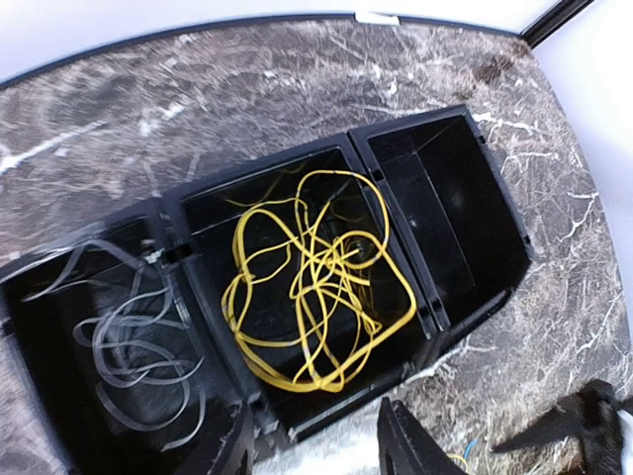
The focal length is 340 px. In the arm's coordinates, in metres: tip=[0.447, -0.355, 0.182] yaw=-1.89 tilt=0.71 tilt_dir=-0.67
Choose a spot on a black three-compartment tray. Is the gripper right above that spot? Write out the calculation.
Black three-compartment tray: at (460, 247)
Going straight down, the gripper lands at: (256, 362)
Offset right in the image ~ 0.193 m
Offset up in the image ~ 0.092 m
Image right, in the arm's axes = (cos(yaw), sin(yaw)) = (cos(-1.89), sin(-1.89)) = (-0.314, -0.949)
Image up, in the arm's axes = (-sin(yaw), cos(yaw)) = (0.949, -0.314)
Move = offset right * image right + offset up * image up = 0.193 * (-0.314, -0.949) + 0.092 * (0.949, -0.314) = (0.027, -0.212) m
Target = tip + move = (0.447, -0.355) + (0.027, -0.212) = (0.474, -0.567) m
Length of the move = sqrt(0.027**2 + (-0.212)**2) = 0.214 m
Lined up (within 0.02 m)? 0.214 >= 0.02, so no
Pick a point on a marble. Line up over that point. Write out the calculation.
Marble: at (120, 126)
Going straight down, the gripper lands at: (256, 362)
Offset right in the image ~ -0.123 m
Offset up in the image ~ 0.184 m
Image right, in the arm's axes = (cos(yaw), sin(yaw)) = (cos(-1.89), sin(-1.89)) = (-0.314, -0.949)
Image up, in the arm's axes = (-sin(yaw), cos(yaw)) = (0.949, -0.314)
Move = offset right * image right + offset up * image up = -0.123 * (-0.314, -0.949) + 0.184 * (0.949, -0.314) = (0.213, 0.059) m
Target = tip + move = (0.447, -0.355) + (0.213, 0.059) = (0.660, -0.296) m
Length of the move = sqrt(0.213**2 + 0.059**2) = 0.221 m
Lined up before the move (within 0.02 m)? 0.221 >= 0.02, so no
